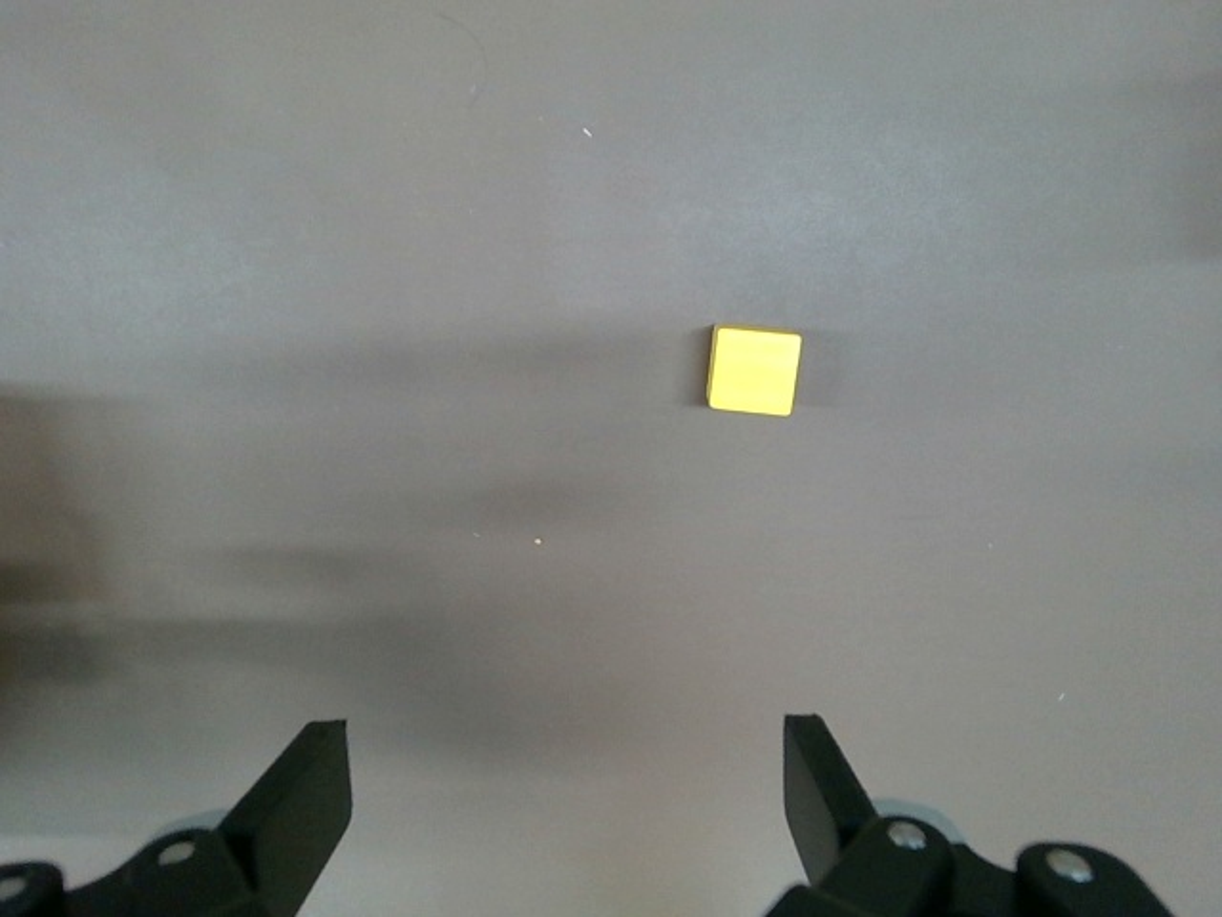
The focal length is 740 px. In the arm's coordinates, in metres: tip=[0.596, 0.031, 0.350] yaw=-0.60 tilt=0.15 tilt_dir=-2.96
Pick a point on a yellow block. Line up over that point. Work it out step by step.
Yellow block: at (753, 363)
Going straight down, the gripper lands at: (650, 434)
Offset right in the picture ≈ 0.063 m
Offset up in the picture ≈ 0.053 m
Picture right, in the arm's axes = (cos(yaw), sin(yaw)) = (cos(-0.60), sin(-0.60)) = (0.825, -0.565)
Picture up, in the arm's axes = (-sin(yaw), cos(yaw)) = (0.565, 0.825)
Move = offset right * picture right + offset up * picture up = 0.063 * (0.825, -0.565) + 0.053 * (0.565, 0.825) = (0.082, 0.008) m
New position = tip + move = (0.596, 0.031) + (0.082, 0.008) = (0.678, 0.039) m
Length of the move = sqrt(0.082^2 + 0.008^2) = 0.082 m
Lined up before the move (within 0.02 m)? 0.082 >= 0.02, so no
